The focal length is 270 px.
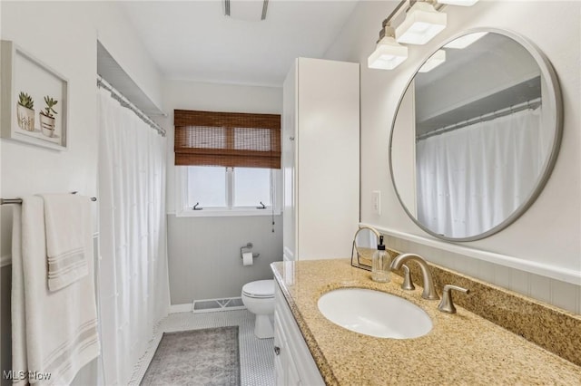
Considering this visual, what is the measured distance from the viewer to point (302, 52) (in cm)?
230

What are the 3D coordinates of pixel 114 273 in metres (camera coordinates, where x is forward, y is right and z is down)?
(1.63, -1.05, 0.48)

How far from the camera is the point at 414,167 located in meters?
1.21

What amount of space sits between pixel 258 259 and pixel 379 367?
2.50 metres

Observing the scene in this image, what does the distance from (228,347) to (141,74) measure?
2.28 meters

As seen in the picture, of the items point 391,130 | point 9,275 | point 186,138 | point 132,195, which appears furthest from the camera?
point 186,138

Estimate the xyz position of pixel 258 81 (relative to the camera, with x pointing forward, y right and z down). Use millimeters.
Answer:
(2902, -344, -1197)

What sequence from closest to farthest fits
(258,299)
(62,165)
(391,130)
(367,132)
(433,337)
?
(433,337) < (62,165) < (391,130) < (367,132) < (258,299)

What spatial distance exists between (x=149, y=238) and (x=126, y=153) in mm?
816

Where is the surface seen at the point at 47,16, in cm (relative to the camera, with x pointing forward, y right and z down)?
(103, -92, -67)

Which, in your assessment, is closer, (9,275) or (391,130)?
(9,275)

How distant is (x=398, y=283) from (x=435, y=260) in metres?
0.18

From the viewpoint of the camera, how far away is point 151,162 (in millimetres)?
2363

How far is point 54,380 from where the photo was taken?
91 centimetres

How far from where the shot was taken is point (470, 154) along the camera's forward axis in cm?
93

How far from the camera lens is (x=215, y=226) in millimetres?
2953

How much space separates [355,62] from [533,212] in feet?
4.48

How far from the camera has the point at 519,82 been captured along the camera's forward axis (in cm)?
79

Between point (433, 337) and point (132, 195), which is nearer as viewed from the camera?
point (433, 337)

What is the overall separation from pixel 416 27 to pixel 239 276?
272 centimetres

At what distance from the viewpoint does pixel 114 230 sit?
1654 millimetres

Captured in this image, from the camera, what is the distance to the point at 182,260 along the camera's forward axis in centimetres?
289

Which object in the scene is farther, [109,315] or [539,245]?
[109,315]
